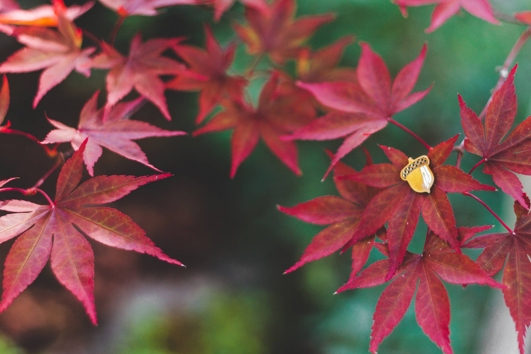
Prompt: Tell me the distance from the viewpoint to the acorn pin located at (x=418, y=174).
Response: I'd say 17.5 cm.

Prompt: The spot at pixel (x=0, y=108) is how far from the camera?
Response: 20.5 cm or so.

Prompt: please estimate depth for the red maple leaf located at (x=412, y=201)
Response: Looks like 17.7 cm.

